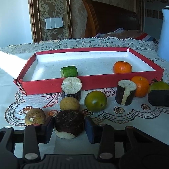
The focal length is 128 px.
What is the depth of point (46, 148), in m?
0.140
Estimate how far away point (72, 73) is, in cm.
25.1
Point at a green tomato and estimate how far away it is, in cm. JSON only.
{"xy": [95, 101], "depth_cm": 18.1}
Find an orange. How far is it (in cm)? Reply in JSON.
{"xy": [122, 67], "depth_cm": 26.0}
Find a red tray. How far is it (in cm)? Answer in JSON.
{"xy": [53, 86], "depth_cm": 22.7}
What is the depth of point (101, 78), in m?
0.224
